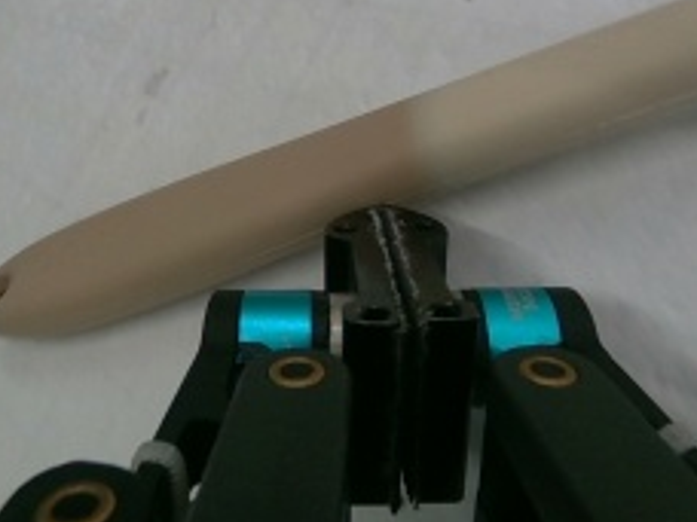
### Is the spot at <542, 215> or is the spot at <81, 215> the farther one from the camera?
The spot at <81, 215>

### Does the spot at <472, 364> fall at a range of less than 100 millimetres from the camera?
Yes

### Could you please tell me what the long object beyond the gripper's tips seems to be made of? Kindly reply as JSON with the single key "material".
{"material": "smooth plastic or silicone"}

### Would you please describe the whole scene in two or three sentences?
A long, smooth beige object, possibly a utensil handle, lies diagonally across a plain whitish surface, running out of view on the right. In the foreground, a black gripper with bright teal bands and brass-coloured rings has its jaws together.

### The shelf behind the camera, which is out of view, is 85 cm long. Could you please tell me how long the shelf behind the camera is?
The shelf behind the camera is 85 cm long.

